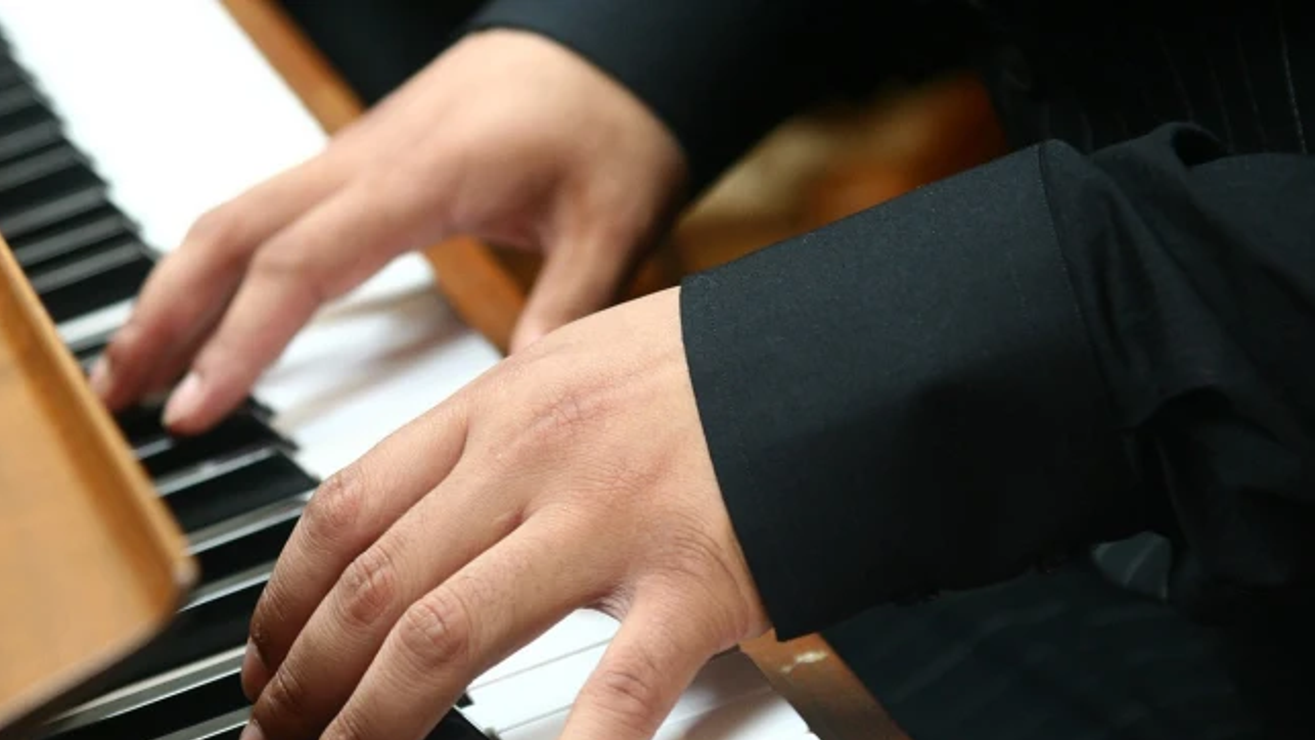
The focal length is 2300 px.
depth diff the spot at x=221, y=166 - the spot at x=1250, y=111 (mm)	97
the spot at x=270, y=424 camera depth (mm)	580
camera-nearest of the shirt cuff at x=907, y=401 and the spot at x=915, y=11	shirt cuff at x=907, y=401
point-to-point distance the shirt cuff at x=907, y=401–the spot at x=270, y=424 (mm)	183
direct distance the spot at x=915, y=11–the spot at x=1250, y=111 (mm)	149
